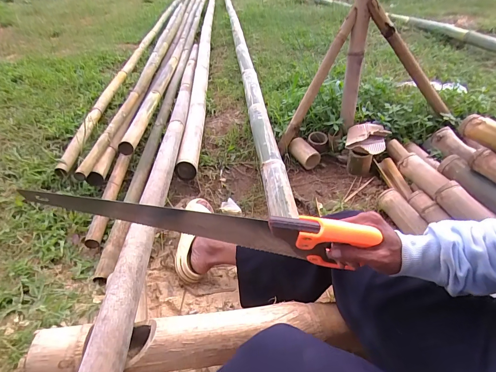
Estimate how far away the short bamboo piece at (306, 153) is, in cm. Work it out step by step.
Endpoints: (292, 140), (317, 165)
Actual size ≈ 14.3 cm
Size in pixels = √((317 - 292)² + (165 - 140)²) = 35 px
Focal length ≈ 300 px
Depth = focal length × actual size / size in pixels = 300 × 14.3 / 35 = 122.6 cm
